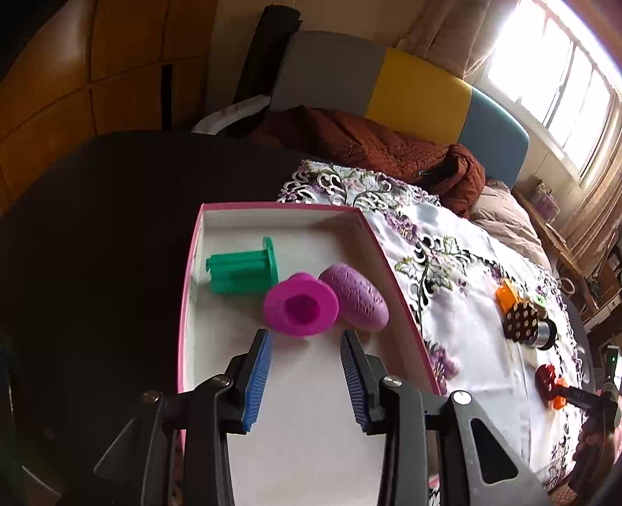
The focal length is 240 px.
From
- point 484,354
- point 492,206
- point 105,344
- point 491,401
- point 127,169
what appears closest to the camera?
point 105,344

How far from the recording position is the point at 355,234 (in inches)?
11.16

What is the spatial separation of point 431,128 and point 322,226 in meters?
0.794

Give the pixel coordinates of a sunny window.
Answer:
(556,74)

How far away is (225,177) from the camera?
32.7 centimetres

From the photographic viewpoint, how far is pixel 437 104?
0.640 m

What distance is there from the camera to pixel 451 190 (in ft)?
1.896

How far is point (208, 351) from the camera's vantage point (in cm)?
17.3

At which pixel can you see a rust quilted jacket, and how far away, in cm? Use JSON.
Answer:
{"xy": [373, 151], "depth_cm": 57.5}

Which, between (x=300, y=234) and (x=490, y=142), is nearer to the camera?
(x=300, y=234)

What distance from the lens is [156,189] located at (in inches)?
11.33

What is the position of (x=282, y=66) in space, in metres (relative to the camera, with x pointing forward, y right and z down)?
(0.675, -0.092, -0.803)

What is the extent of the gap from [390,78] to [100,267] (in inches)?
39.27

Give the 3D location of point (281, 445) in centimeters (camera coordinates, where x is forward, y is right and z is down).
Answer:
(13.9, -1.7, 12.5)

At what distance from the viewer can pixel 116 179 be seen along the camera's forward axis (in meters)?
0.289

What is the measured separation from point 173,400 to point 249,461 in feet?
0.344

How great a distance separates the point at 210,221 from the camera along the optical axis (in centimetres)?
24.6

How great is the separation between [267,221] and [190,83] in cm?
115.7

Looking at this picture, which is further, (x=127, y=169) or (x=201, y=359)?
(x=127, y=169)
